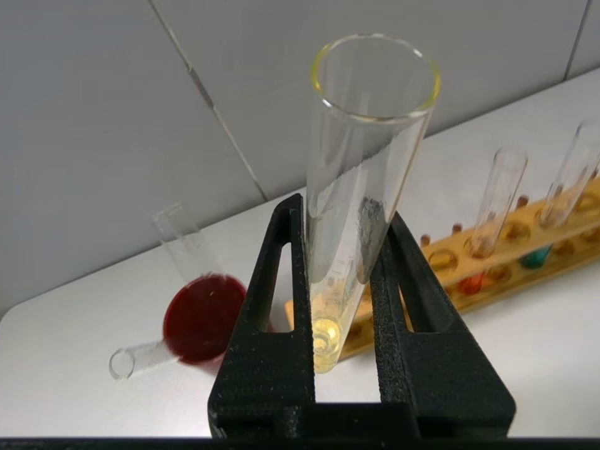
In this image, the depth of the spot at pixel x=19, y=180 is roughly 40.2 cm.
The vector from the spot at pixel x=457, y=252 to the spot at pixel x=118, y=171 has a length of 34.4 cm.
In camera coordinates, the spot at pixel x=214, y=315 has a depth of 39.5 cm.
